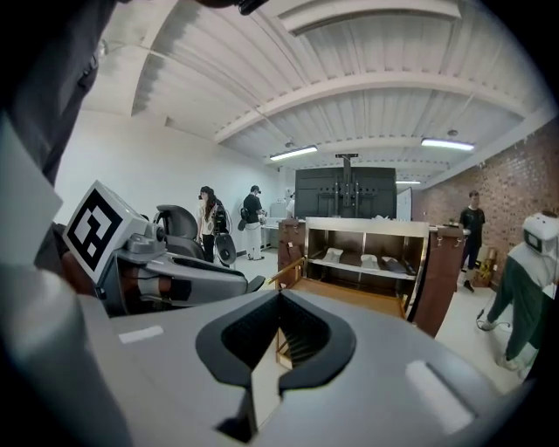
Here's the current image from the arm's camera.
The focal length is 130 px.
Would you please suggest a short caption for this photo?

Gripper facing an open cabinet indoors

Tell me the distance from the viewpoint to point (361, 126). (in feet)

About 6.7 feet.

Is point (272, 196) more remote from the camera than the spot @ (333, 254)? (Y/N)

Y.

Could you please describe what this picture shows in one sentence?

A wide-angle view past a black gripper shows a white room with an open-fronted cabinet, a large dark screen behind it, and several people standing around.

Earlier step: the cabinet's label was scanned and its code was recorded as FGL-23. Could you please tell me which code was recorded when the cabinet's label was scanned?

FGL-23

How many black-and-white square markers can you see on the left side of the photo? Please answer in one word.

One

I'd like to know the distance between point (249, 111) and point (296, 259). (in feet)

About 8.1 feet.

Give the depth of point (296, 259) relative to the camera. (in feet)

About 3.2 feet.

